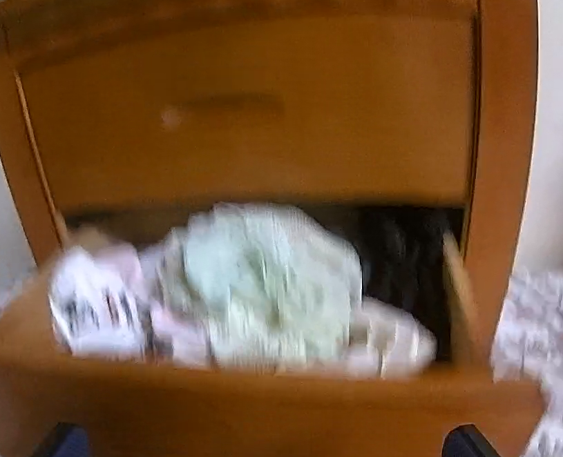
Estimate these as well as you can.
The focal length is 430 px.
Input: In this image, is pixel (164, 101) over 20 centimeters away from the camera? Reply YES or NO.
Output: YES.
Input: Work out how far pixel (17, 19) is from the camera's viewpoint. Use centimetres.
Output: 29.4 centimeters.
Input: Quick sanity check: pixel (161, 352) more than 19 centimeters out from the camera? Reply YES or NO.
Output: YES.
Input: Which is farther out, pixel (376, 408) or pixel (371, 327)?
Output: Pixel (371, 327).
